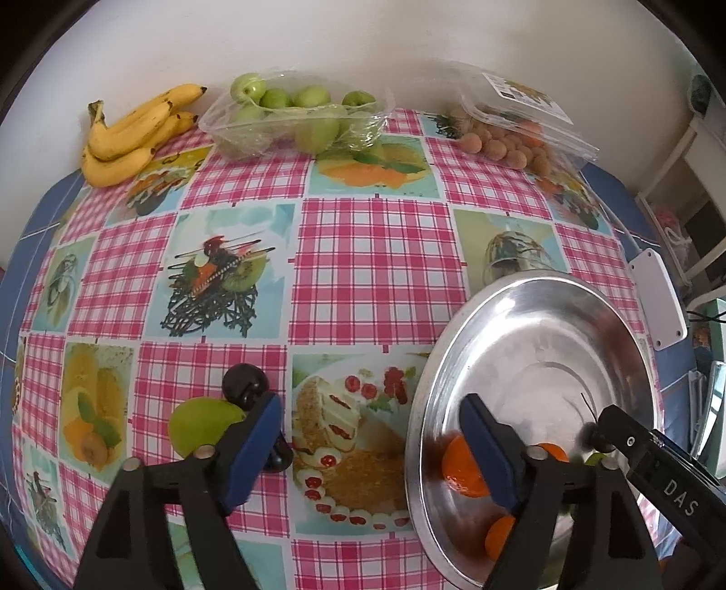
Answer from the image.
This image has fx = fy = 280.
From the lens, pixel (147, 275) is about 0.178 meters away.
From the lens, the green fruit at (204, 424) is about 0.115 meters away.
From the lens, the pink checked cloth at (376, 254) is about 0.196 meters away.
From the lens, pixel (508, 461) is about 0.068 meters away.
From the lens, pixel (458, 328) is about 0.145 meters away.
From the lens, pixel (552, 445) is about 0.132 meters away.
